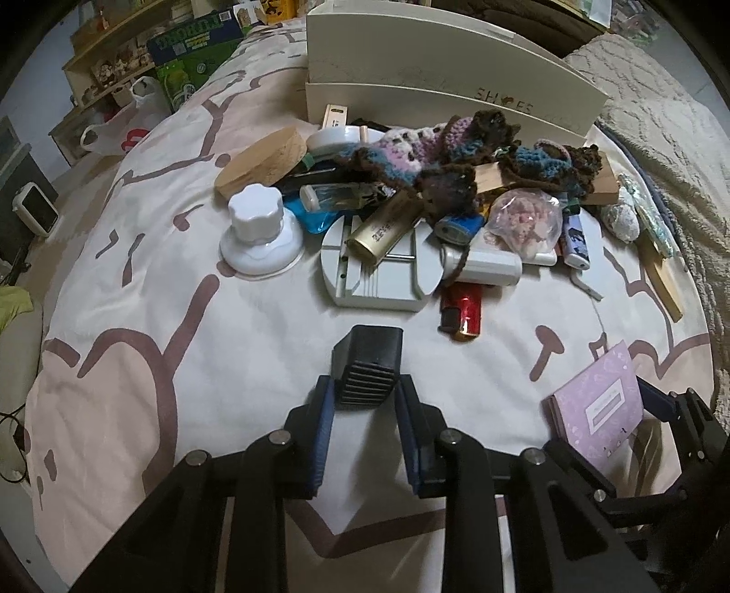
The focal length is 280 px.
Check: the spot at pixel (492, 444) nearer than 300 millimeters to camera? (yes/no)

yes

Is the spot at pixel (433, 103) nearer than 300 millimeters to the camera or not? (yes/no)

yes

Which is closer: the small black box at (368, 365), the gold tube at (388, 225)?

the small black box

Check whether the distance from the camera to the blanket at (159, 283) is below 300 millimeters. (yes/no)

yes

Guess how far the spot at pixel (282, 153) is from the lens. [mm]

about 140 millimeters

